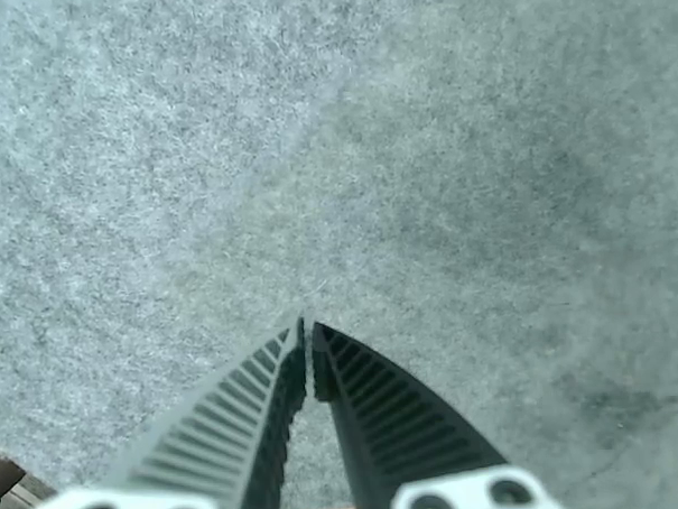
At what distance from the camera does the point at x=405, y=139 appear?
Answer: The depth is 6.6 inches.
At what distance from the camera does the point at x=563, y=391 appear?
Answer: The depth is 7.7 inches.
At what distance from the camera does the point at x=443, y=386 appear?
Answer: The depth is 7.7 inches.
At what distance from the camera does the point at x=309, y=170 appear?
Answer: The depth is 6.7 inches.
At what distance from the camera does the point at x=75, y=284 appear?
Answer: The depth is 7.2 inches.
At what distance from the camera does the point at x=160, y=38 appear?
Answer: The depth is 6.3 inches.
